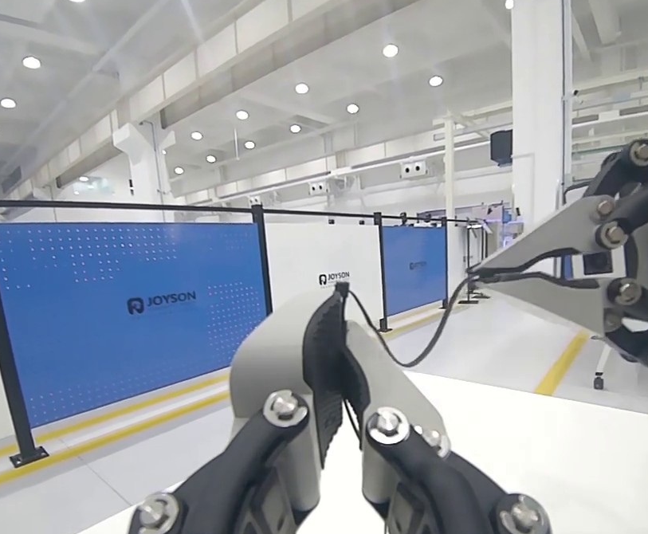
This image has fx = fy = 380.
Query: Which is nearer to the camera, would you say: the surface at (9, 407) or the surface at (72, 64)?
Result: The surface at (9, 407) is closer.
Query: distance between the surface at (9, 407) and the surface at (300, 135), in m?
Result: Roughly 5.71 meters.
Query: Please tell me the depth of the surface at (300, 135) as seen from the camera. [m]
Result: Maybe 6.52 meters.
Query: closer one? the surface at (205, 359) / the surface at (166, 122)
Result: The surface at (205, 359).
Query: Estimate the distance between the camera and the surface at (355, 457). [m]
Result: It's 0.45 meters away.
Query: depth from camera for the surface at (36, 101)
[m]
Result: I'd say 5.59 meters.
